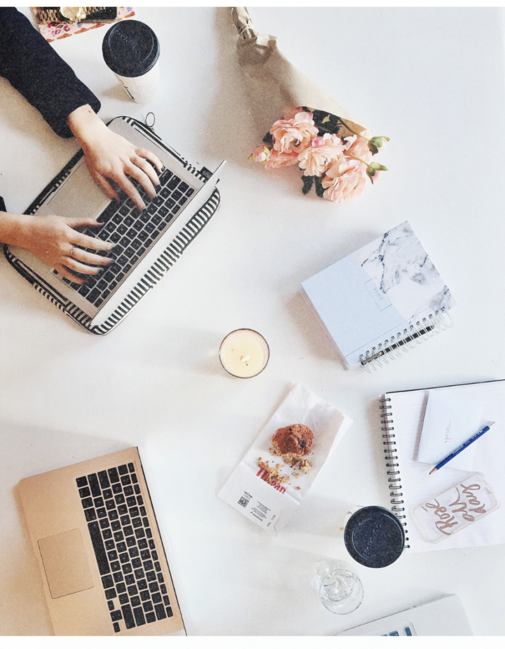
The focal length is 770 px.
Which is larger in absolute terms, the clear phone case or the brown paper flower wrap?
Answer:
Probably the brown paper flower wrap.
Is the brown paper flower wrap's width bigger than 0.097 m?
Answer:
yes
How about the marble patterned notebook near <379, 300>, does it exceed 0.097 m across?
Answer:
yes
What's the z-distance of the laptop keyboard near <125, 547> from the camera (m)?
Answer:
Maybe 1.23 m.
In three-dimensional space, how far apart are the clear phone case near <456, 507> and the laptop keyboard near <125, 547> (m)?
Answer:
The distance is about 0.54 m.
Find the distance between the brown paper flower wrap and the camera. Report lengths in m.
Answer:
1.23 m from the camera.
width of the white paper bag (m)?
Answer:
Around 0.12 m across.
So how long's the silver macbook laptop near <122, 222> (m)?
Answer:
It's about 0.30 m long.
